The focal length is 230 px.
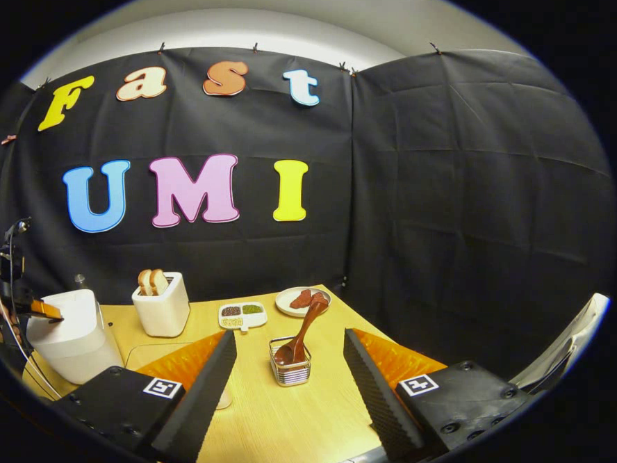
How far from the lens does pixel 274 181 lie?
96.6cm

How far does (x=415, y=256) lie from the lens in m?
0.926

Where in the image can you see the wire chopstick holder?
(291, 371)

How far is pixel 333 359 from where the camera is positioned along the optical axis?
18.31 inches

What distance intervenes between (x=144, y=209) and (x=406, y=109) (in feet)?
4.275

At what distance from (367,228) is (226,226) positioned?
700mm

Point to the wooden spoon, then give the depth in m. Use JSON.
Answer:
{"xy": [307, 322], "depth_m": 0.437}

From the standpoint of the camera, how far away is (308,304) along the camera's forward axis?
0.750m

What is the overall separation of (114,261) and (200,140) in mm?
670

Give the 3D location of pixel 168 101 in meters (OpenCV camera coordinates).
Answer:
(-0.568, -0.629, 0.640)

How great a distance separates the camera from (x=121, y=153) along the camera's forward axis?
588mm

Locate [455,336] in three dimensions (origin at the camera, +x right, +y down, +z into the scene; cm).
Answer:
(66.1, 51.1, 72.0)

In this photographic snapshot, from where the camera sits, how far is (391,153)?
39.34 inches

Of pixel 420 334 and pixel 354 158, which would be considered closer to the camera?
pixel 420 334

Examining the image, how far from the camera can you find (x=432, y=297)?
33.16 inches

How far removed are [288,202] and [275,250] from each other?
0.843 ft

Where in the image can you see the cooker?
(69, 336)

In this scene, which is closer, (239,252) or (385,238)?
(239,252)

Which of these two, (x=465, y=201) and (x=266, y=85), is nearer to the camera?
(x=465, y=201)

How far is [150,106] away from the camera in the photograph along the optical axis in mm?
603

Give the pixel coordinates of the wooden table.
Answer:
[288,423]
